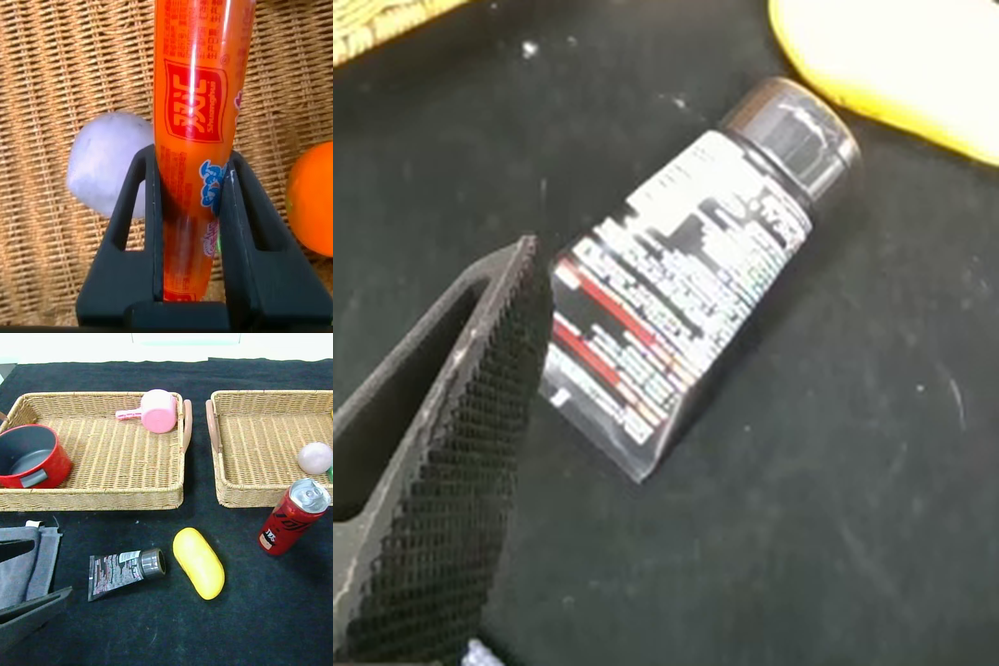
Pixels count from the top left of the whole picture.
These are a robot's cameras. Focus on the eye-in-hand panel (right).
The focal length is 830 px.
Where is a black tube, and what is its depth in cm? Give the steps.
Pixel: (698, 270)
Opposite edges: (568, 422), (790, 85)
Size in pixels = √((790 - 568)² + (422 - 85)²) = 404 px
True size ≈ 13.0 cm
Distance from the camera = focal length · true size / size in pixels = 830 · 13.0 / 404 = 26.7 cm
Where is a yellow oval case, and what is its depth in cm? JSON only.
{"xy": [911, 49], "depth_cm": 30.0}
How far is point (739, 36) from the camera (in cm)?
32.6
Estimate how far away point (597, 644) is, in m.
0.243
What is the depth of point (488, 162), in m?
0.281
